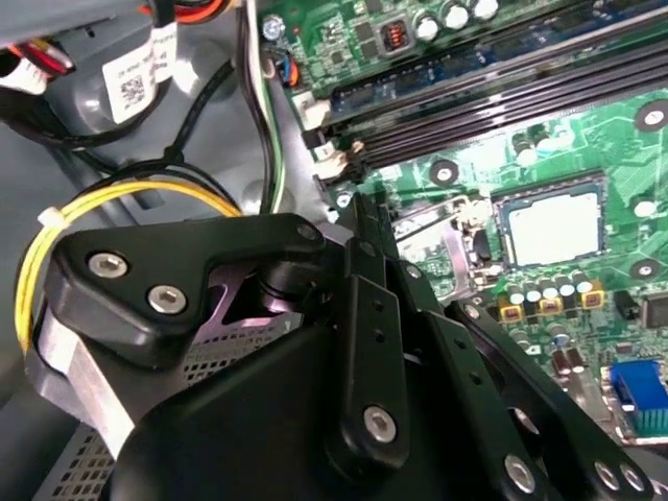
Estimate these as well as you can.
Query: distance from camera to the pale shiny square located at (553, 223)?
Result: Around 17.1cm.
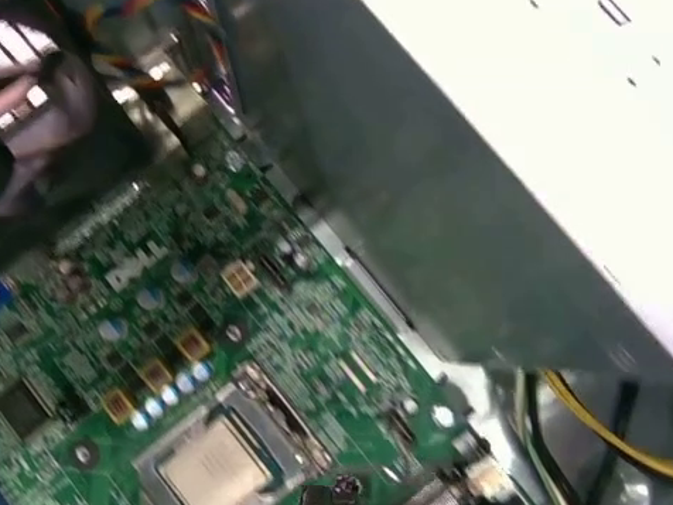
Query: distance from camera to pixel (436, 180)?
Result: Around 11.5cm.
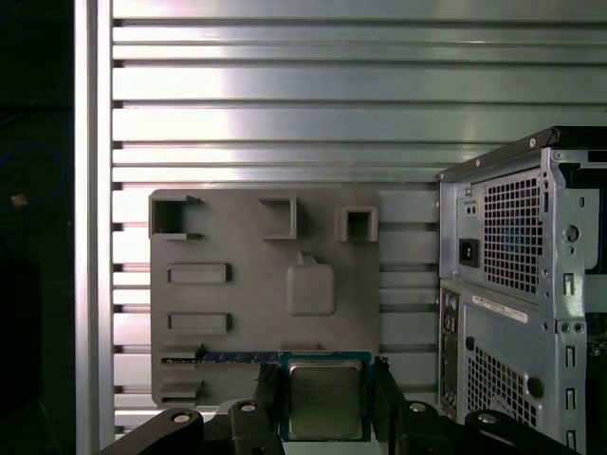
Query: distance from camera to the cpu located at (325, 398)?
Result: Around 14.7cm.
